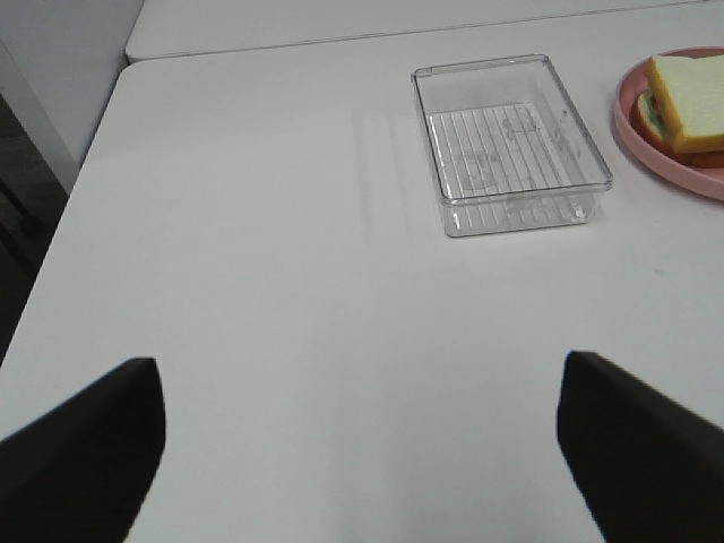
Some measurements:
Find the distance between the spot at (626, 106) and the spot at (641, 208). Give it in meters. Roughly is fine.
approximately 0.13 m

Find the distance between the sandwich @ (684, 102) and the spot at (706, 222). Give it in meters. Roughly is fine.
approximately 0.11 m

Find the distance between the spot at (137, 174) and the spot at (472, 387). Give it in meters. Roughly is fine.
approximately 0.38 m

